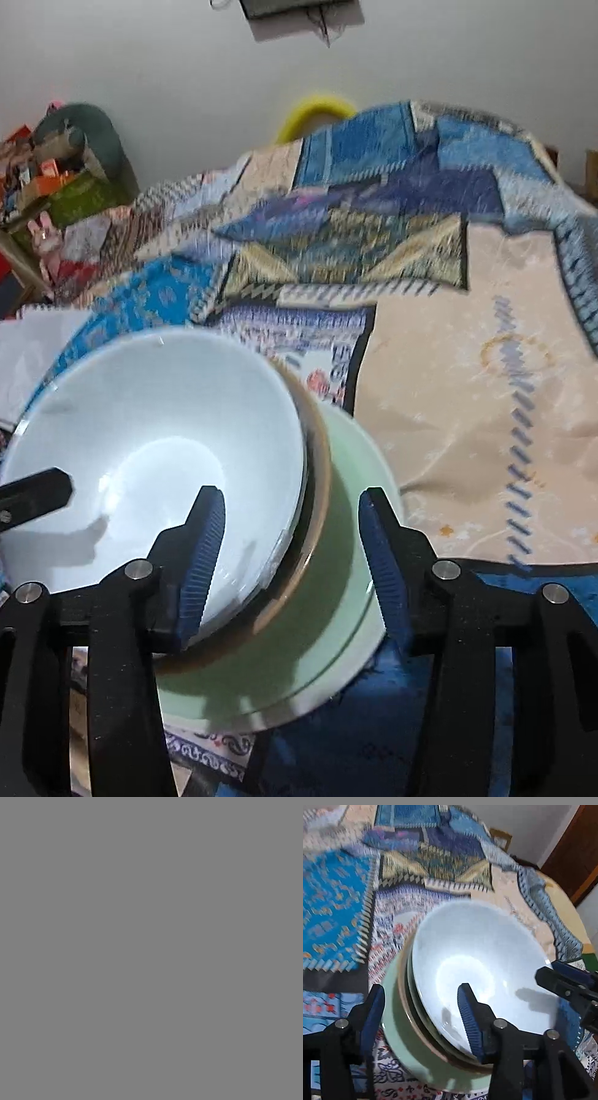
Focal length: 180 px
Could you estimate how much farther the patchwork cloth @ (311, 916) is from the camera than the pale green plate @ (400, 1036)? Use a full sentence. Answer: Depth-wise, the patchwork cloth @ (311, 916) exceeds the pale green plate @ (400, 1036) by 55mm.
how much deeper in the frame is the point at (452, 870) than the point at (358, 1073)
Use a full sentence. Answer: The depth gap between the point at (358, 1073) and the farther point at (452, 870) is 212mm.
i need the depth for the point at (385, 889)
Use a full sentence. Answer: By my estimate, the point at (385, 889) is 277mm from the camera.
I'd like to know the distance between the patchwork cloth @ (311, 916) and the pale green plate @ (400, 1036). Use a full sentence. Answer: The actual distance between the patchwork cloth @ (311, 916) and the pale green plate @ (400, 1036) is close to 202mm.
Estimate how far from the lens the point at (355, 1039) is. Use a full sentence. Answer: The estimated depth of the point at (355, 1039) from the camera is 65mm.
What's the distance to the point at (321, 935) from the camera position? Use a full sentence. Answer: The point at (321, 935) has a depth from the camera of 194mm.
